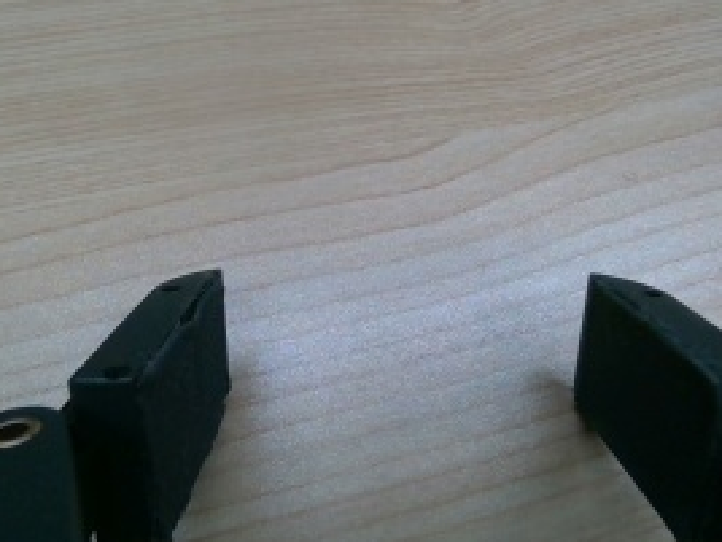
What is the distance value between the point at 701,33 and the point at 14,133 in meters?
0.18

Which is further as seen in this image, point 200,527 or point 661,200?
point 661,200

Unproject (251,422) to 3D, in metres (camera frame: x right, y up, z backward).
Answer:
(-0.019, -0.027, -0.103)

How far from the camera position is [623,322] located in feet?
0.27

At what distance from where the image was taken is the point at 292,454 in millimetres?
100

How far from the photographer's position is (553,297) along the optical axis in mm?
117

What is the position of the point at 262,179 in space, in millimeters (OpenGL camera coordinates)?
(-22, 20, -131)

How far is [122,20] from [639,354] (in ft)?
0.50

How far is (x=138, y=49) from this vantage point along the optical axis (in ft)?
0.50

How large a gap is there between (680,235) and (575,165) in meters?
0.03

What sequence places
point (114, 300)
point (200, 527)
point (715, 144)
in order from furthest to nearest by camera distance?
point (715, 144), point (114, 300), point (200, 527)

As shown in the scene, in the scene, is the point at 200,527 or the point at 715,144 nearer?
the point at 200,527

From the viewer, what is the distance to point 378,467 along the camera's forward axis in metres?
0.10

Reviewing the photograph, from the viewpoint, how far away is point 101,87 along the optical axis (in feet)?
0.48

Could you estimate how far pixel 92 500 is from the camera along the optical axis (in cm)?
6.5

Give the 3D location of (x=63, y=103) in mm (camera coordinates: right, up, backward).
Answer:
(-73, 41, -142)

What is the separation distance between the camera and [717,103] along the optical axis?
147mm

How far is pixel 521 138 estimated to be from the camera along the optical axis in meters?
0.14

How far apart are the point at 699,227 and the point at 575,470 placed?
2.47 inches

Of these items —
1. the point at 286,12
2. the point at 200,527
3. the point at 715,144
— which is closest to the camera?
the point at 200,527

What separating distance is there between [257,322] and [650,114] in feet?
0.35

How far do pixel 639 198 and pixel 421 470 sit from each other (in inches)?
3.09
